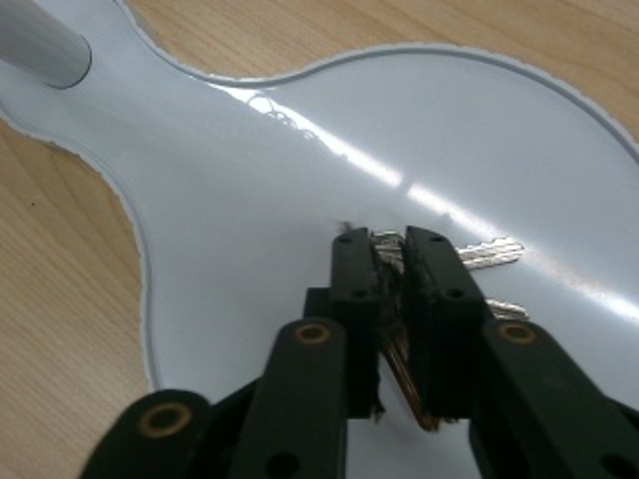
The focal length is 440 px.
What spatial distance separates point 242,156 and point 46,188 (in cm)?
8.1

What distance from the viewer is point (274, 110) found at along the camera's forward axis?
14.2cm

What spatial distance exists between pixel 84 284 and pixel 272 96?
0.10m

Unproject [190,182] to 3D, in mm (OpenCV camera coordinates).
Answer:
(-42, -19, 145)

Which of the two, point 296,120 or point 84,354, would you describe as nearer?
point 296,120

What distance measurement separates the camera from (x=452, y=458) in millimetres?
127

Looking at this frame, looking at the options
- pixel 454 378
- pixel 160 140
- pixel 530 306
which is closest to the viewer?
pixel 454 378

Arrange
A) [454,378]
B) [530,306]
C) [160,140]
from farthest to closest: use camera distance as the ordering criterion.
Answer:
[160,140] → [530,306] → [454,378]

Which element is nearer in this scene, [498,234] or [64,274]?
[498,234]

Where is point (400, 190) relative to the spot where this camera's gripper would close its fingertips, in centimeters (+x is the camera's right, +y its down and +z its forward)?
(0.8, -2.2, 2.3)

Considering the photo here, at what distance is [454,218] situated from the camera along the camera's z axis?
131 millimetres

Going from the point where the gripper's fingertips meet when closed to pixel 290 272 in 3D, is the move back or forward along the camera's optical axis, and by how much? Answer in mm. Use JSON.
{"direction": "forward", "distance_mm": 27}

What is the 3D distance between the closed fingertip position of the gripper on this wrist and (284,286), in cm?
3.9

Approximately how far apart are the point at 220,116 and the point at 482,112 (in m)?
0.08

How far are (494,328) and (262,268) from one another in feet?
0.28

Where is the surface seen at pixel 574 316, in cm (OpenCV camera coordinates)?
(7.5, 2.3, 12.3)

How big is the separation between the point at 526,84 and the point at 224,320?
0.391 ft

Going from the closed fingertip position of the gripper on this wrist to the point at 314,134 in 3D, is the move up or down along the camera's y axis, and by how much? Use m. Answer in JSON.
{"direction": "up", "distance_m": 0.040}

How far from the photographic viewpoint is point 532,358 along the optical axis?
0.06m

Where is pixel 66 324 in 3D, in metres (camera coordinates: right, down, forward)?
(-0.091, 0.031, 0.164)

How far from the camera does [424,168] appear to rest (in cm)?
13.3

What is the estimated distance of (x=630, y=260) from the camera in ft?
0.40

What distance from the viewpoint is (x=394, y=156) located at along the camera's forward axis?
135mm

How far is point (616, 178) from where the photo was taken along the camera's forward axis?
12.2 centimetres

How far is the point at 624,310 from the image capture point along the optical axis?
120mm

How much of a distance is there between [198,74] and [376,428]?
0.416 ft
